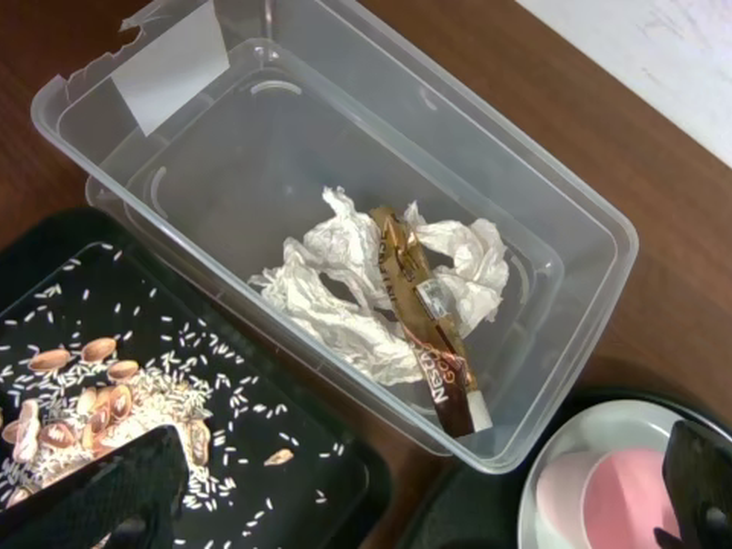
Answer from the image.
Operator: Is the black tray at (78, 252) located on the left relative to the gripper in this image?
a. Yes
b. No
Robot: a
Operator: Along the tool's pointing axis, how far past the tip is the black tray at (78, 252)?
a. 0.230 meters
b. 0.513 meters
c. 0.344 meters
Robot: a
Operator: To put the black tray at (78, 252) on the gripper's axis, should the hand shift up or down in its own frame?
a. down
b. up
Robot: a
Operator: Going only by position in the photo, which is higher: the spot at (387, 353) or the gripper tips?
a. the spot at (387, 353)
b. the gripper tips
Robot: a
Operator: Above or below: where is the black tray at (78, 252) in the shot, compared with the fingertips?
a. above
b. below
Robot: a
